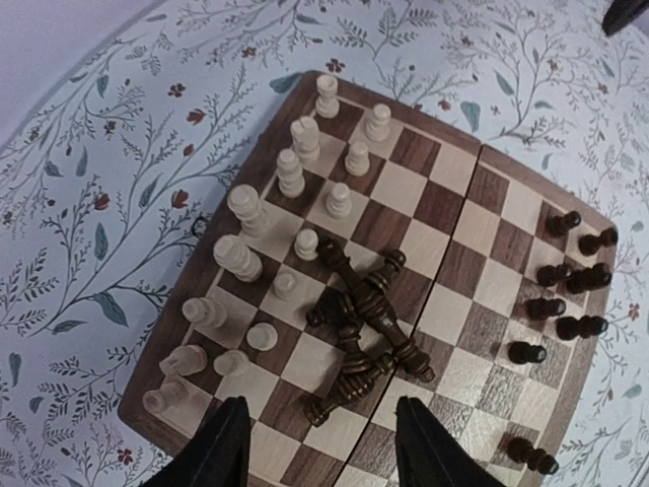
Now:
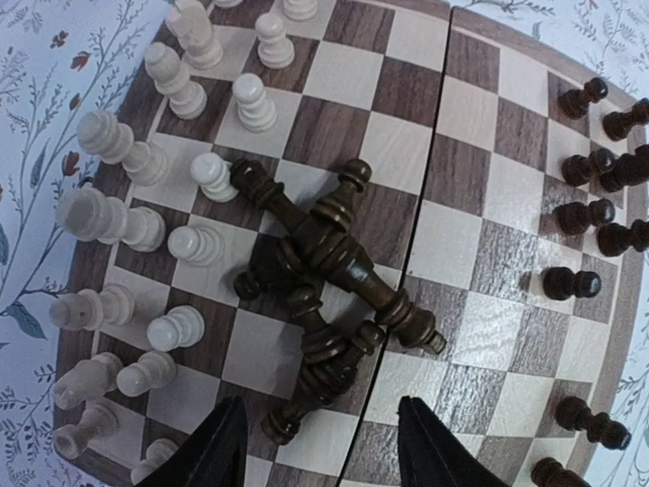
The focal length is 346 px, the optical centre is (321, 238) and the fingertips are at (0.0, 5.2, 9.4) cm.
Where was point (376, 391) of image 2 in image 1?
[383, 402]
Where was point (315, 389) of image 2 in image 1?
[347, 390]
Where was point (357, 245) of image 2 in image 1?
[389, 304]
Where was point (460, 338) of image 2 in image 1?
[445, 377]
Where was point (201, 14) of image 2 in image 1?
[315, 131]
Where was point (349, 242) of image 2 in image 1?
[385, 302]
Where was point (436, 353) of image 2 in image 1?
[427, 381]
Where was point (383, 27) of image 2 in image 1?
[431, 157]
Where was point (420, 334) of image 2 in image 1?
[418, 366]
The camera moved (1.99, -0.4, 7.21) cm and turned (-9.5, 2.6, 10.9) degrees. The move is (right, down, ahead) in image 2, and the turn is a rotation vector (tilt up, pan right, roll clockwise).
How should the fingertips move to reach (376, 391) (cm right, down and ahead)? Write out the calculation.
Match in image 1: (383, 402)
Lens distortion: too large to triangulate
Depth by eye ~ 12.7 cm
Right of the camera ~ 2.2 cm
Down from the camera ~ 6.1 cm
From the fingertips = (right, down, depth) - fingertips = (2.2, 6.1, 12.7) - (0.0, 5.2, 9.4) = (2.2, 0.9, 3.3) cm
Would the fingertips close on that exact spot? no
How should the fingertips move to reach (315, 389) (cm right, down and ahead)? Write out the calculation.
Match in image 1: (347, 390)
Lens distortion: small
With the camera's turn undone = (347, 390) rotated by (9.5, -2.6, -10.9) degrees = (352, 320)
Disparity in y = 320 - 389 = -69 px
Pixels from centre = 320 - 238 = 82 px
Depth = (focal length * move down - pixels from centre * move ahead) / disparity = (346 * (-0.4) - 82 * 7.21) / (-69) = (-138.4 - 591.22) / (-69) = -729.62 / (-69) = 10.6 cm
Right of the camera ~ -0.2 cm
Down from the camera ~ 4.9 cm
From the fingertips = (right, down, depth) - fingertips = (-0.2, 4.9, 10.6) - (0.0, 5.2, 9.4) = (-0.2, -0.3, 1.2) cm
Would the fingertips close on that exact spot? maybe
